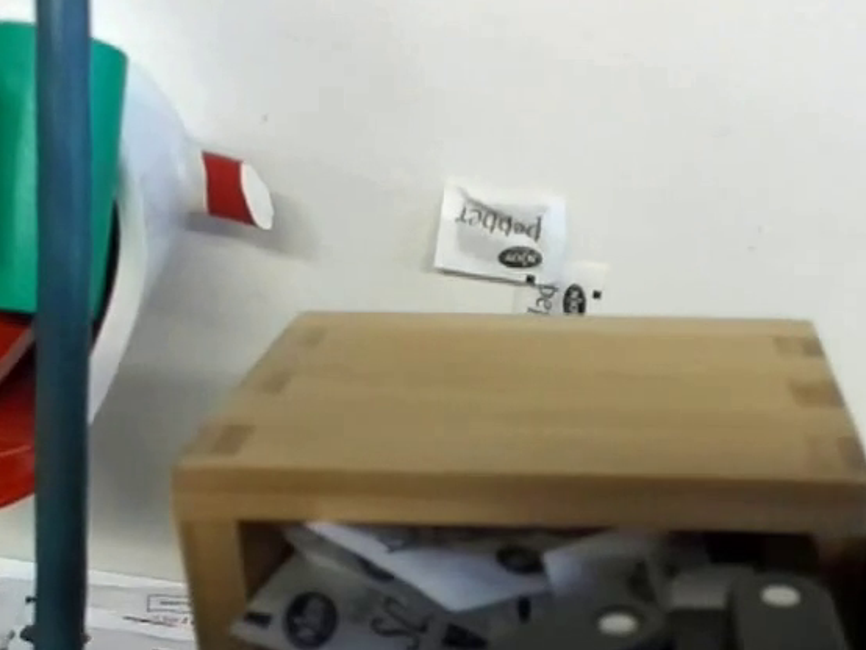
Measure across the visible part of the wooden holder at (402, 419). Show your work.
Actual size ≈ 9.8 cm
Opposite edges: (191, 589), (825, 361)
Size in pixels = √((825 - 191)² + (589 - 361)²) = 674 px
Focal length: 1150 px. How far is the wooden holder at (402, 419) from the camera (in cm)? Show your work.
Depth = focal length × actual size / size in pixels = 1150 × 9.8 / 674 = 16.7 cm
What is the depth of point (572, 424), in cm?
15.7
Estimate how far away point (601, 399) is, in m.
0.165
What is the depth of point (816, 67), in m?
0.317
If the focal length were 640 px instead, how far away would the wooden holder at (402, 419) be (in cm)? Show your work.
Depth = focal length × actual size / size in pixels = 640 × 9.8 / 674 = 9.3 cm
